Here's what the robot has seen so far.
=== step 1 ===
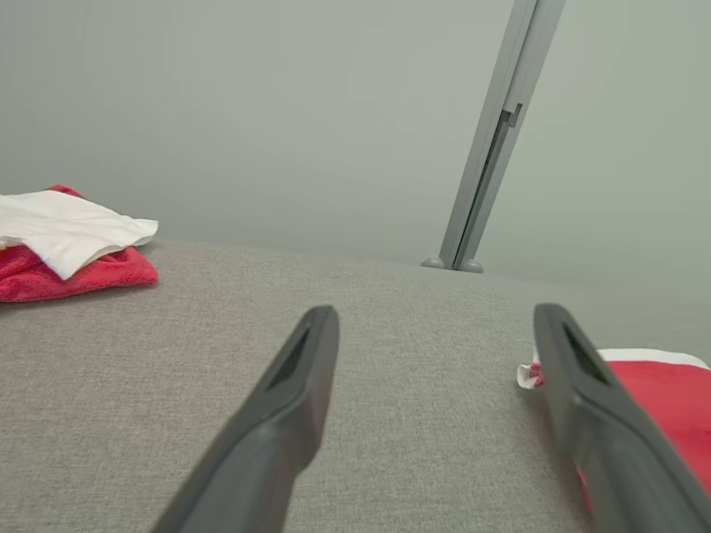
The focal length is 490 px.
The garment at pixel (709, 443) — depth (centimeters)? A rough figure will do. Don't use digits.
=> twenty-four centimetres
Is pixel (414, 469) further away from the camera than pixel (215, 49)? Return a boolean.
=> false
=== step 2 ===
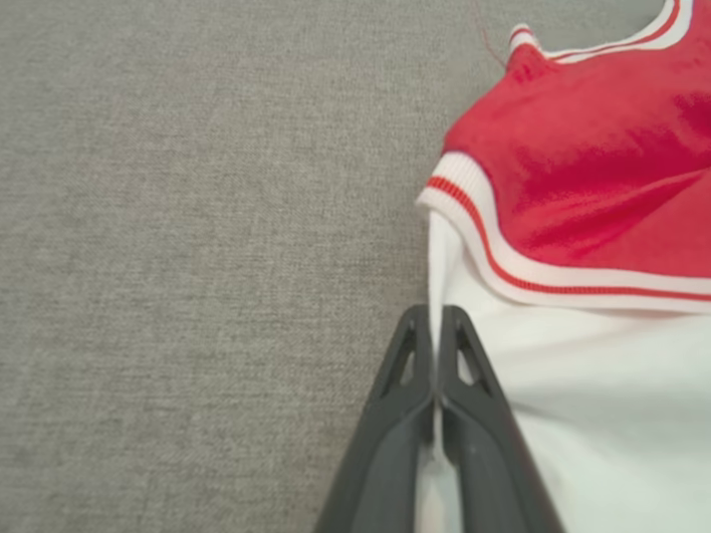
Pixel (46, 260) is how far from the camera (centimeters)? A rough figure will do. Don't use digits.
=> fourteen centimetres
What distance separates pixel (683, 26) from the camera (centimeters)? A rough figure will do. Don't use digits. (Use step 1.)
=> sixty-four centimetres
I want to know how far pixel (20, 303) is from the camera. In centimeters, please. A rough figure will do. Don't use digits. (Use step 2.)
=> thirteen centimetres
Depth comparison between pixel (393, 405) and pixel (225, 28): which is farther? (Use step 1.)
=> pixel (225, 28)
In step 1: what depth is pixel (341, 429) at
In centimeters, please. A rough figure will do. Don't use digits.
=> twenty-seven centimetres
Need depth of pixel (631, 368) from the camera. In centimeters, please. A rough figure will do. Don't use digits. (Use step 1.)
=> thirty centimetres
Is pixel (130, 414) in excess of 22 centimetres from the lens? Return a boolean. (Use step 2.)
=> false
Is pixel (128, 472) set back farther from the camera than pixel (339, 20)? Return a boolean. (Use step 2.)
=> false
